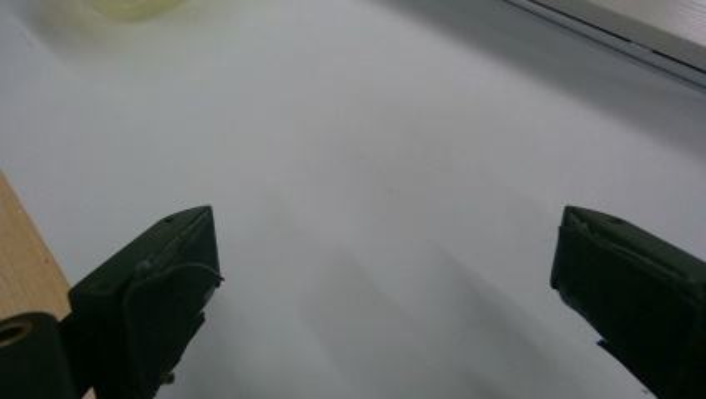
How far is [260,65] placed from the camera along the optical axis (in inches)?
7.43

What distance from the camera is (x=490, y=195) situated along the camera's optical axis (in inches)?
5.67

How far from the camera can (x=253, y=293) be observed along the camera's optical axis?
130 mm

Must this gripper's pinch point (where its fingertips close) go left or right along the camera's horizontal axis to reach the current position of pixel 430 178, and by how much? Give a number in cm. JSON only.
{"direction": "right", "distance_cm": 2.3}

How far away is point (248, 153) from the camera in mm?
161

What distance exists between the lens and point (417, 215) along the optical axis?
0.465 ft

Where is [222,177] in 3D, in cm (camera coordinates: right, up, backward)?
(-5.6, 0.9, -15.5)

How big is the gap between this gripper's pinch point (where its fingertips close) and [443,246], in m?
0.035

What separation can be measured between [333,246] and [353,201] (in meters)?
0.021

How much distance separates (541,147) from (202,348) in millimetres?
154

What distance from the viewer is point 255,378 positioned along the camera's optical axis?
4.58 inches

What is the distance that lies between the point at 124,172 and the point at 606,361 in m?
0.198

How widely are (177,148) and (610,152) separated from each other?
18.9 cm

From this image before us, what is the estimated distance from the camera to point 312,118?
0.169 meters

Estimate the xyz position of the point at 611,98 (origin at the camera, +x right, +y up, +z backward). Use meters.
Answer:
(0.119, 0.046, -0.165)

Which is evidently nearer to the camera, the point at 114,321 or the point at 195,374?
the point at 114,321

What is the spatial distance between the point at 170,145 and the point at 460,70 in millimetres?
143

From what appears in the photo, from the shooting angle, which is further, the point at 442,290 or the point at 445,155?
the point at 445,155

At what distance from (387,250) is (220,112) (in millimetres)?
105

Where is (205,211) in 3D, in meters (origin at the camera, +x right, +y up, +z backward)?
(-0.034, -0.003, -0.085)

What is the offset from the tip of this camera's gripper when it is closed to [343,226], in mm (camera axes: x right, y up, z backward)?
(-12, -4, -29)

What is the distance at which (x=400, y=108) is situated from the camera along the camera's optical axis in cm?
16.9

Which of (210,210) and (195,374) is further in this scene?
(195,374)

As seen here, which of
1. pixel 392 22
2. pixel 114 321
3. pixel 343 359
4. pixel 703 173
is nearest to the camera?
pixel 114 321

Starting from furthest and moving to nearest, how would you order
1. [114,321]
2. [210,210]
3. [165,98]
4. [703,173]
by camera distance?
[165,98] → [703,173] → [210,210] → [114,321]

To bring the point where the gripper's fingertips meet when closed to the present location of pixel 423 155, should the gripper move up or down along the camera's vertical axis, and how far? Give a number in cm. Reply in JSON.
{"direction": "up", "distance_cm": 2.5}

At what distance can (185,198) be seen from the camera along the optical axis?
15.1cm
